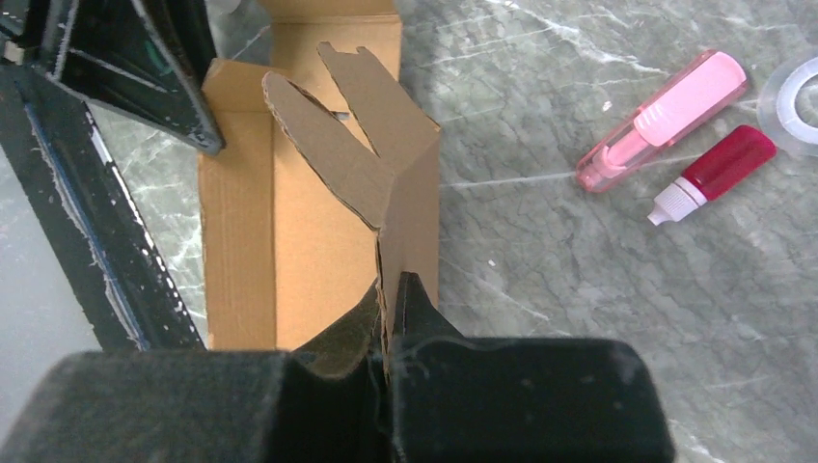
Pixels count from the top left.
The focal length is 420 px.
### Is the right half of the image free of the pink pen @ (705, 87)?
No

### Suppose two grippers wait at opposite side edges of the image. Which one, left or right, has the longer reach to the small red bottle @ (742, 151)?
Left

